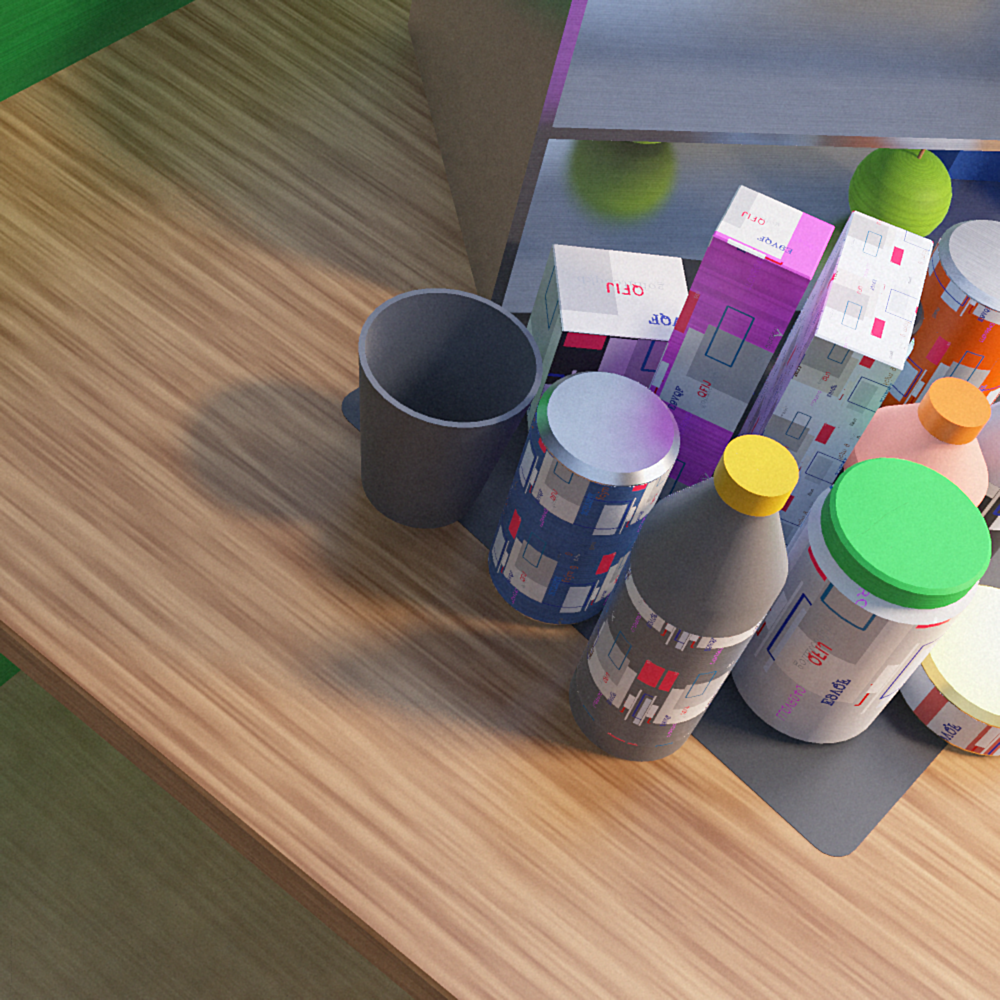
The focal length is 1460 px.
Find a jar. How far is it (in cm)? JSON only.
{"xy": [863, 598], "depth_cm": 62.1}
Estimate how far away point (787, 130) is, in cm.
77.1
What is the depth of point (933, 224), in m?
0.92
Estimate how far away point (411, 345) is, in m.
0.73
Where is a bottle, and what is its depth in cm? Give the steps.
Location: (686, 604)
Opposite edges: (627, 557), (752, 634)
Size in the image = √((752 - 627)² + (634 - 557)²) = 147 px
True size ≈ 6.1 cm
Distance = focal length × true size / size in the image = 1460 × 6.1 / 147 = 60.6 cm
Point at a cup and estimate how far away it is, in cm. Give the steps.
Location: (444, 380)
Opposite edges: (448, 289), (454, 521)
Size in the image = √((454 - 448)² + (521 - 289)²) = 232 px
True size ≈ 11.8 cm
Distance = focal length × true size / size in the image = 1460 × 11.8 / 232 = 74.3 cm
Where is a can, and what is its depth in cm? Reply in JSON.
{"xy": [957, 316], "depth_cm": 78.6}
